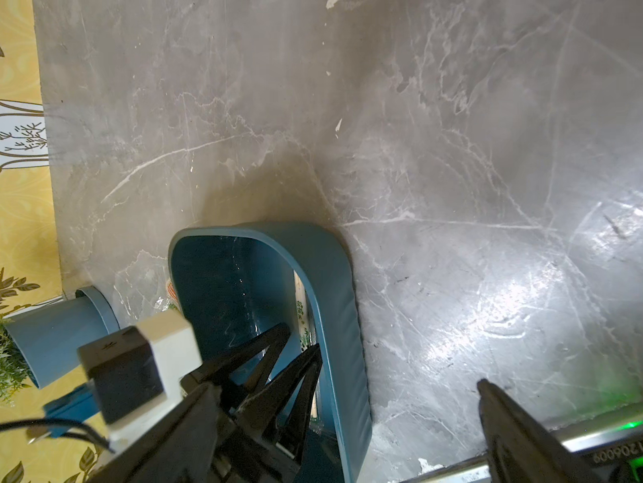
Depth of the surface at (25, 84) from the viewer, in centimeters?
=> Depth: 45.2 cm.
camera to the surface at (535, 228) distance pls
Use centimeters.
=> The surface at (535, 228) sits about 14.7 cm away.
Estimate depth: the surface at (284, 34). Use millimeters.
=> Roughly 197 mm from the viewpoint.
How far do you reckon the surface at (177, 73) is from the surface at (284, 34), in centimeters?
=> My estimate is 13.5 cm.
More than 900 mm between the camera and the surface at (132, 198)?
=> No.
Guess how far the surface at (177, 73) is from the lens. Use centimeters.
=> I'd say 27.1 cm.
